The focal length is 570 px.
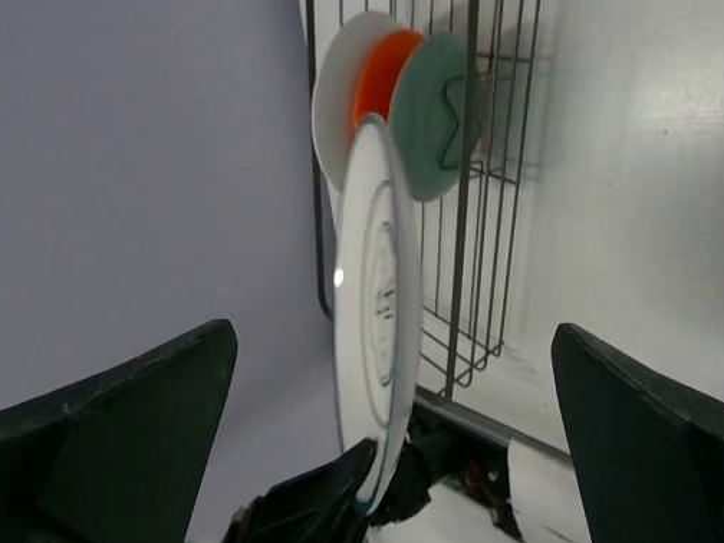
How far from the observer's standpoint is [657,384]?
0.09 metres

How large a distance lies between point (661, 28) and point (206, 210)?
2.101ft

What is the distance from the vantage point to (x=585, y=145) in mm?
465

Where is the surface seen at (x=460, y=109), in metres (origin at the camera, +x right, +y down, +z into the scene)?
(0.091, -0.149, 0.510)

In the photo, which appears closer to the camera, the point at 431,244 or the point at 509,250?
the point at 509,250

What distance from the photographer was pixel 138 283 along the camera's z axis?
0.81 metres

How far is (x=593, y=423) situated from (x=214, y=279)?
0.79 meters

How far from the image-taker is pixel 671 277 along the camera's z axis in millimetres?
425

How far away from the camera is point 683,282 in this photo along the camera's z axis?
41.7cm

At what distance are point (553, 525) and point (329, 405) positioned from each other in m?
0.46

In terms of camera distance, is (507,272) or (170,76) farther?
(170,76)

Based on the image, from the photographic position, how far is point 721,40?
1.156 ft

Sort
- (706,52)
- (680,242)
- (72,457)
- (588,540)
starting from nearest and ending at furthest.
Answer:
(72,457) < (706,52) < (680,242) < (588,540)

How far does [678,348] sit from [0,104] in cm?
78.5

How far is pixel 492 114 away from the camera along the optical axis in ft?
1.79

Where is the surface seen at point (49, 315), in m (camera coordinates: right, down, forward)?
(-0.399, 0.056, 0.758)

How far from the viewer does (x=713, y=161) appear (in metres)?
0.38
